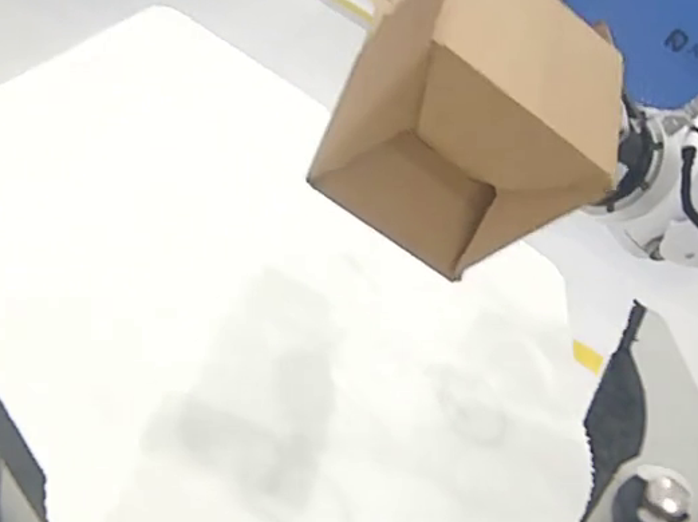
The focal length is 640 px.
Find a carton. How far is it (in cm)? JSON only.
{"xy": [476, 111], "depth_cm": 20.9}
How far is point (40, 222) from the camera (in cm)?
44.1
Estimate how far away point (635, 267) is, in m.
2.537
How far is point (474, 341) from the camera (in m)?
0.607
